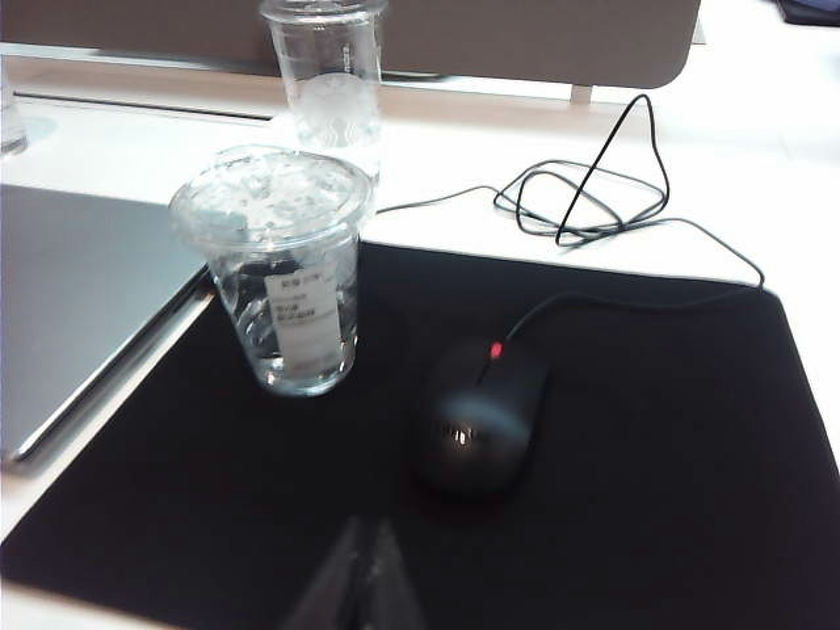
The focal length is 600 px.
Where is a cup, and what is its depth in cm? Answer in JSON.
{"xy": [272, 215], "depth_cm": 26.9}
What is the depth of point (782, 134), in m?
0.599
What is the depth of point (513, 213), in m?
0.486
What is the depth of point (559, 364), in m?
0.342
